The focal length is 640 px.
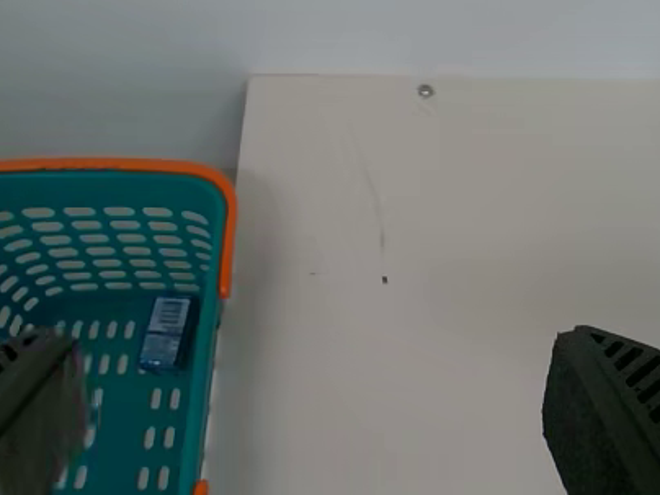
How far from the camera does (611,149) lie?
1.878ft

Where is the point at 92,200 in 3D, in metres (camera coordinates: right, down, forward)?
(-0.198, -0.039, 0.544)

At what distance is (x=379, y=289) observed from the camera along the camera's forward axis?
50.3 cm

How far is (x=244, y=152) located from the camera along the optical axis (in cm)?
57.8

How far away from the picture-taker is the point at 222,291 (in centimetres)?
43.6

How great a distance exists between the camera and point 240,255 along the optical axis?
52.3 cm

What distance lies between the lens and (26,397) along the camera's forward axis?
94 mm

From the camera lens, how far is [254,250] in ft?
1.72

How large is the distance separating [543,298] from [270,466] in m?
0.25

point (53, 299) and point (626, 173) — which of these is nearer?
point (626, 173)

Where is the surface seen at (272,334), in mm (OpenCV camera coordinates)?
(-44, 66, 486)

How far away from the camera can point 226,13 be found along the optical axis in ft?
1.87

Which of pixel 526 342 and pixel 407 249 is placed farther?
pixel 407 249

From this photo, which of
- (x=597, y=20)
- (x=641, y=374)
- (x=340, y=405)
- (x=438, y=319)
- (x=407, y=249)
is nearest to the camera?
(x=641, y=374)

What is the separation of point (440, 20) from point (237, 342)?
330mm

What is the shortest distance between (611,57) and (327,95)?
10.61 inches

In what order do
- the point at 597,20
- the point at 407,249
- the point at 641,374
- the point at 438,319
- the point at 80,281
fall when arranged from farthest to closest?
1. the point at 80,281
2. the point at 597,20
3. the point at 407,249
4. the point at 438,319
5. the point at 641,374

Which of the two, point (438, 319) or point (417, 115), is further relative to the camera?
point (417, 115)

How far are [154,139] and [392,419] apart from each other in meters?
0.42

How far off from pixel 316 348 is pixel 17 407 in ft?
1.29

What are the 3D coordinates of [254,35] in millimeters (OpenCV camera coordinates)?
(-67, -189, 586)

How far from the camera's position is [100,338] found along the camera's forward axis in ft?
2.11

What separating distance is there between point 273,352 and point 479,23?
339 millimetres
